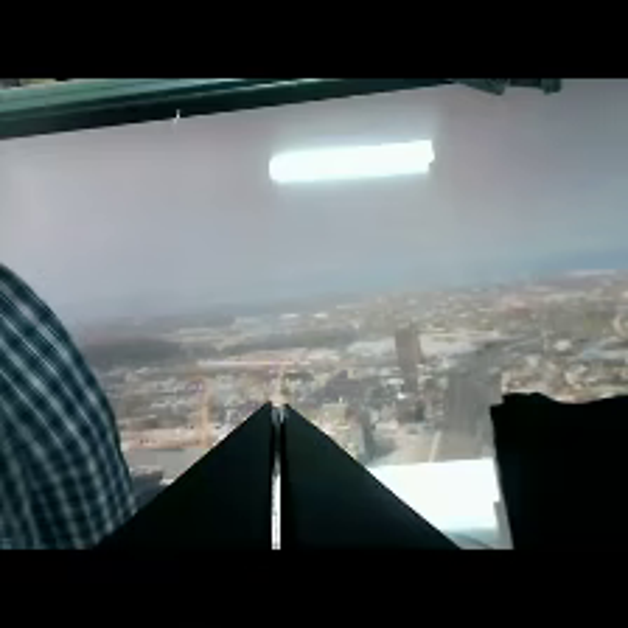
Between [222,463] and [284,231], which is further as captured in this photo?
[284,231]

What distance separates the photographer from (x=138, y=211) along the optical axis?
0.802m

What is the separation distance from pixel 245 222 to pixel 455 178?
260 millimetres

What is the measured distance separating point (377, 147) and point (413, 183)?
6.2 centimetres

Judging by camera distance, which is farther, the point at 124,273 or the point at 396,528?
the point at 124,273

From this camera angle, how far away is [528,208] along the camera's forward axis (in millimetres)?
770

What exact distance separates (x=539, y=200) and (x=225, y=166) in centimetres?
38.0

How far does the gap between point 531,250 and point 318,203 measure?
0.859 ft

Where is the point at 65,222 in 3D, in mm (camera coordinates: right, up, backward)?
(-260, 158, -807)

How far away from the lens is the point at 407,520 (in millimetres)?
96

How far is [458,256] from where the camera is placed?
2.557 ft

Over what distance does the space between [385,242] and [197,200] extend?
23.7 centimetres

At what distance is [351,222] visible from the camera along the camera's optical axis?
2.581 ft

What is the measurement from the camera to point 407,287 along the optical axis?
2.552ft

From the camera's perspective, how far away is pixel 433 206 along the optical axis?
779 millimetres

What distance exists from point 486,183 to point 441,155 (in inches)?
2.50

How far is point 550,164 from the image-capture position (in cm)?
76.5

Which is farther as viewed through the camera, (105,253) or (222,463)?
(105,253)

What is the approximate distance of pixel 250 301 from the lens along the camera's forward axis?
0.797m

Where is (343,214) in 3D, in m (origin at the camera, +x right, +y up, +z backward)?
(0.087, 0.165, -0.787)

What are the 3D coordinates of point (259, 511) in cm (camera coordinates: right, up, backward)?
(-0.3, -3.5, -13.7)
